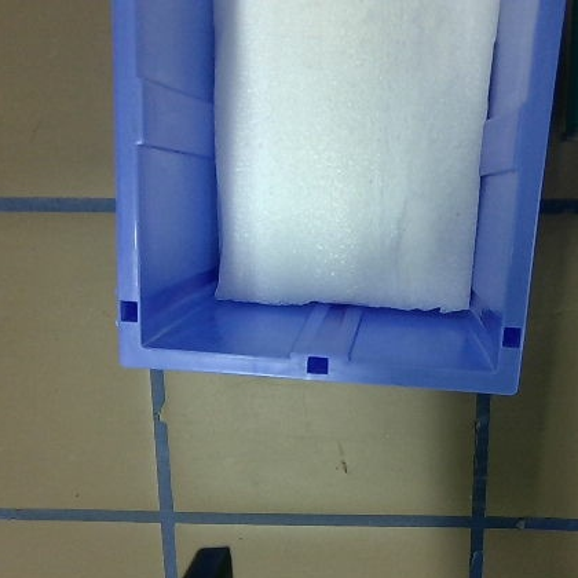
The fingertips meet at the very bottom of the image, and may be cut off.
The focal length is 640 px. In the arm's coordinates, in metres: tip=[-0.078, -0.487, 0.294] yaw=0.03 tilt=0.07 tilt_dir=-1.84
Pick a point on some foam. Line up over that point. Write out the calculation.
Foam: pixel (351, 102)
Where the gripper would land: (406, 389)
Error right in the picture ≈ -0.027 m
Error up in the picture ≈ 0.152 m
Picture right, in the arm's axes = (cos(yaw), sin(yaw)) = (cos(0.03), sin(0.03)) = (1.000, 0.030)
Picture up, in the arm's axes = (-sin(yaw), cos(yaw)) = (-0.030, 1.000)
Move = error right × picture right + error up × picture up = -0.027 × (1.000, 0.030) + 0.152 × (-0.030, 1.000) = (-0.032, 0.151) m
Target = tip + move = (-0.078, -0.487) + (-0.032, 0.151) = (-0.110, -0.336) m
Length of the move = √((-0.032)² + 0.151²) = 0.154 m
Lined up to begin with (within 0.02 m)? 0.154 ≥ 0.02, so no
